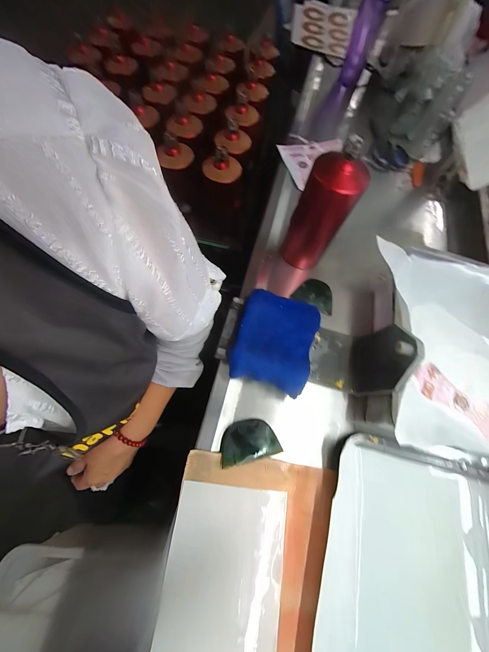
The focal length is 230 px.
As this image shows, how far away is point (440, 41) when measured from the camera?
0.588 m

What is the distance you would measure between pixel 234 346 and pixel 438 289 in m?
0.371

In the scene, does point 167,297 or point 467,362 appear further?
point 467,362

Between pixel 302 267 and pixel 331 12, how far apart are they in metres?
1.048

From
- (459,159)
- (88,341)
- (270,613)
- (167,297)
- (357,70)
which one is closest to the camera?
(88,341)

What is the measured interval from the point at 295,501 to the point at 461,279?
0.460 m

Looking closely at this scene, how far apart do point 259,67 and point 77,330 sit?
869mm

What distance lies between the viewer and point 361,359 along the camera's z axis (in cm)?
37.3

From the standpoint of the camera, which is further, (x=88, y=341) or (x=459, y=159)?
(x=459, y=159)

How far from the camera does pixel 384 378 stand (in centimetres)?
32.5

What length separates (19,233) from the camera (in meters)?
0.106

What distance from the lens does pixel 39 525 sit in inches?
29.79

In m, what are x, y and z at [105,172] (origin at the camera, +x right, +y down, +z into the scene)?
(-0.065, -0.071, 0.107)

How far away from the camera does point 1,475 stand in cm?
81.6

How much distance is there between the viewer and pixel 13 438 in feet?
0.611

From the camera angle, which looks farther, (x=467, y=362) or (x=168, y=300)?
(x=467, y=362)

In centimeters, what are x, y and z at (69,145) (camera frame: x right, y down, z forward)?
(-7.5, -7.8, 9.9)

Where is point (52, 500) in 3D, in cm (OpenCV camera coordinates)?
(-67.7, 61.6, 81.3)

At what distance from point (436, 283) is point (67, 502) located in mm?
1261

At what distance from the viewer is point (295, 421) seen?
1.233 feet

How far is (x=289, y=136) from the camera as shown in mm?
586

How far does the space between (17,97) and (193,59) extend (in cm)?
82.4

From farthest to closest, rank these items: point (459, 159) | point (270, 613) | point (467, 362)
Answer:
1. point (459, 159)
2. point (467, 362)
3. point (270, 613)
